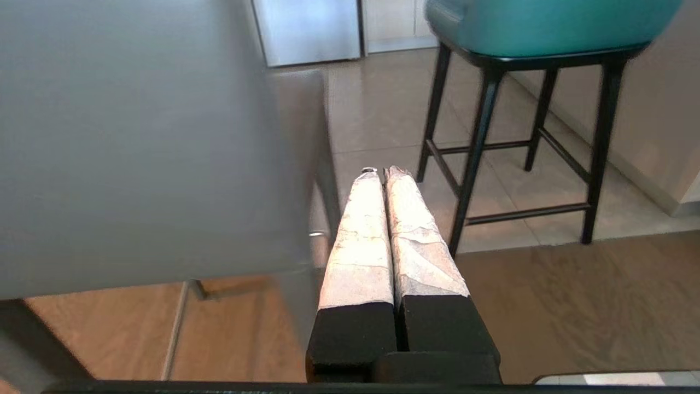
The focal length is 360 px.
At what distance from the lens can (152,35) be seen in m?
0.20

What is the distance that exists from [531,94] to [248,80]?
1.94m

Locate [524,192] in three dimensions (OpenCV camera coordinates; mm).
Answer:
(612, -30, 1240)

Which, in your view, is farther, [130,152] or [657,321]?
[657,321]

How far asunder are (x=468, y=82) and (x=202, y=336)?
1.81 m

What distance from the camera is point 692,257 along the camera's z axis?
3.179ft

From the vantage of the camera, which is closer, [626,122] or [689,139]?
[689,139]

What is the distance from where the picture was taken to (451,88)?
196.7 cm

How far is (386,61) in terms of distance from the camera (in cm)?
236.3

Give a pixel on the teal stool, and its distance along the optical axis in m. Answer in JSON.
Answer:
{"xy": [547, 28], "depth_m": 0.632}

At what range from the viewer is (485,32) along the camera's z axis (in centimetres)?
67.3

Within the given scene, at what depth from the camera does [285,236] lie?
31.6cm

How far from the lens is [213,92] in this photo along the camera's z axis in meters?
0.23

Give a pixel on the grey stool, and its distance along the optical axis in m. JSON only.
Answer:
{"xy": [137, 137], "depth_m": 0.251}

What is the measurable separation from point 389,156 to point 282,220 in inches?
48.12

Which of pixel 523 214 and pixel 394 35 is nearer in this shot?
pixel 523 214

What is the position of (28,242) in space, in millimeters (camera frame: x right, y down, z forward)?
(-298, 38, 328)

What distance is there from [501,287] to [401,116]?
40.72 inches

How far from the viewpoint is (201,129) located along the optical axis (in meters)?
0.24
